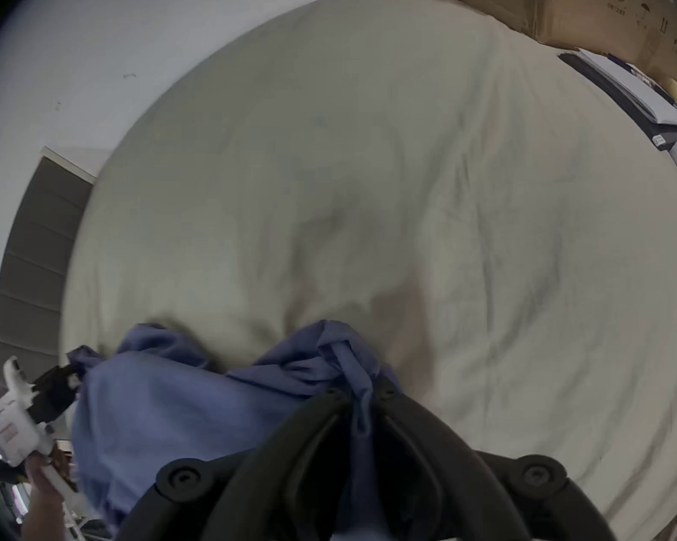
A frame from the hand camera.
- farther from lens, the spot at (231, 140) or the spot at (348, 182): the spot at (231, 140)
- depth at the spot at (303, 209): 14.7 centimeters
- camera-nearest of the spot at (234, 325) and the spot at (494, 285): the spot at (494, 285)
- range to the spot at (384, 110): 15.3 centimeters
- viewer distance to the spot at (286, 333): 13.0 centimeters
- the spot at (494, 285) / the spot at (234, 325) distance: 14.8 centimeters
